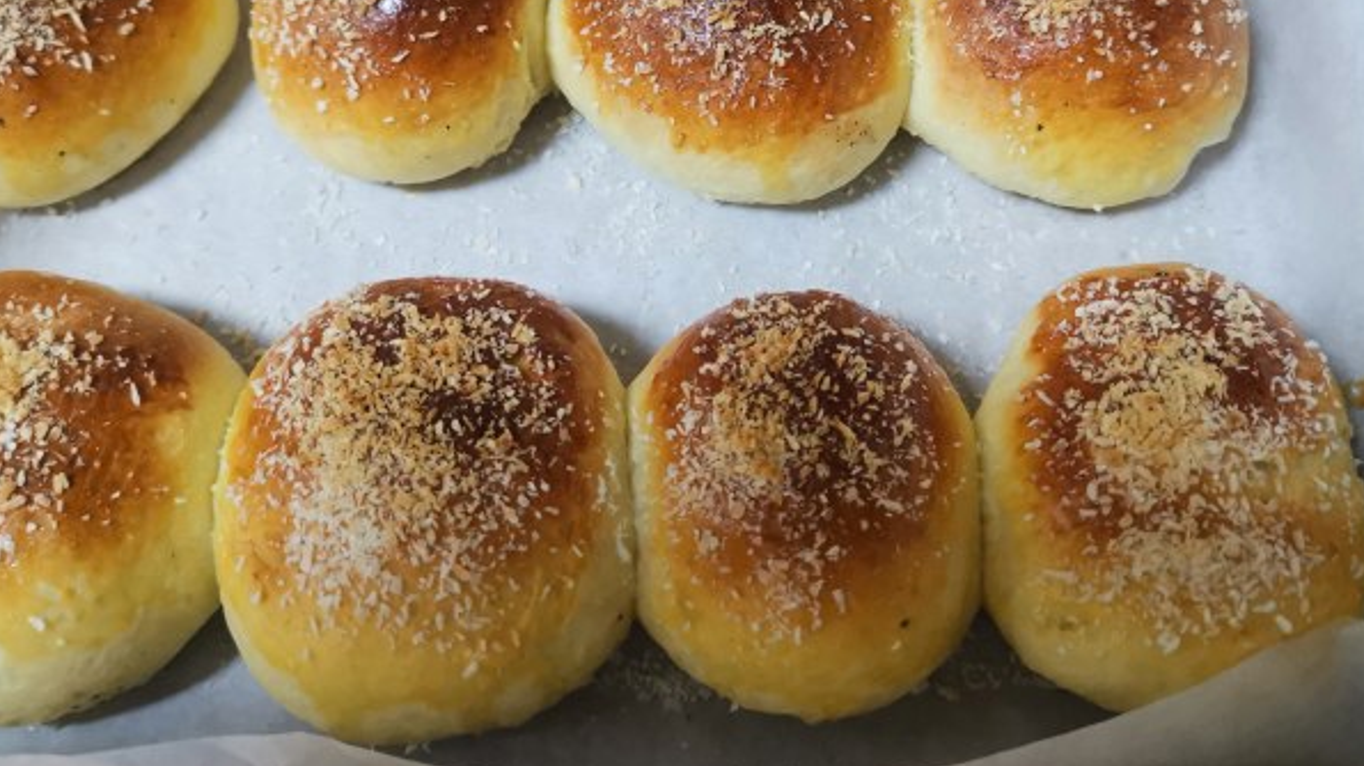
grip width for the golden brown bun @ (425, 512) (cm):
8
the row of buns @ (576, 494) camera distance (cm):
34
depth of the golden brown bun @ (425, 512) (cm):
33
